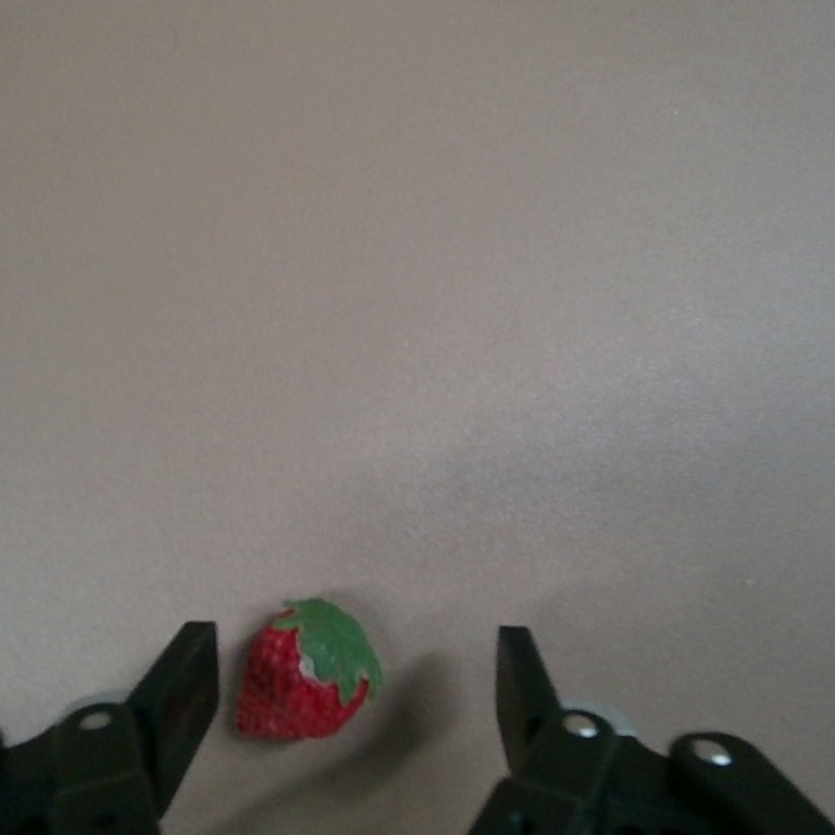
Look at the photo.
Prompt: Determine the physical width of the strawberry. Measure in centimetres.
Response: 3 centimetres

